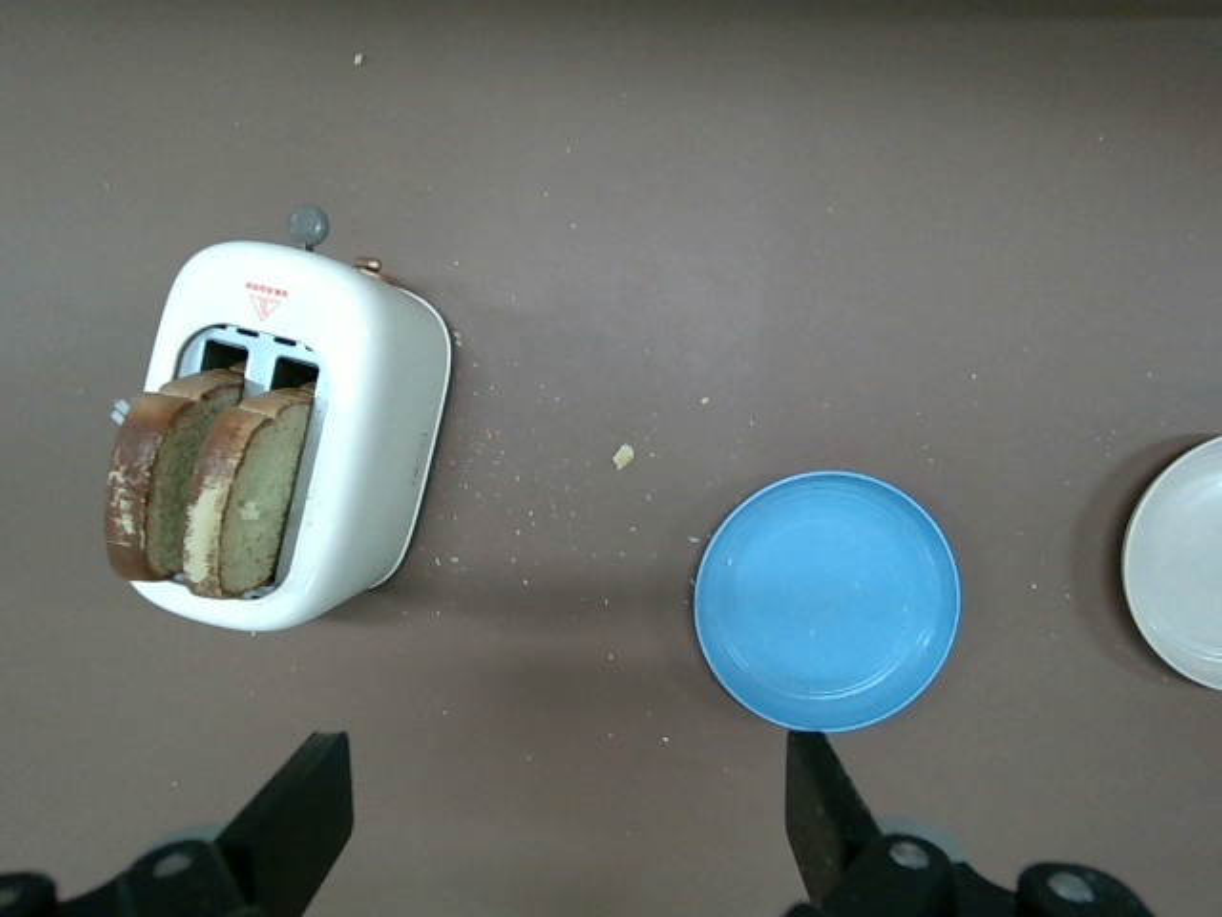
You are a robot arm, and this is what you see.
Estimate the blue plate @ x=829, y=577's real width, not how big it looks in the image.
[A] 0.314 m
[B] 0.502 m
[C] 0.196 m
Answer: C
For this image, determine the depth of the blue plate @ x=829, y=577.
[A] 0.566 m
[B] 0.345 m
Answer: A
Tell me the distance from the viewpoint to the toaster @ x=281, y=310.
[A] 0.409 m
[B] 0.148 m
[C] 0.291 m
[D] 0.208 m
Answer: A
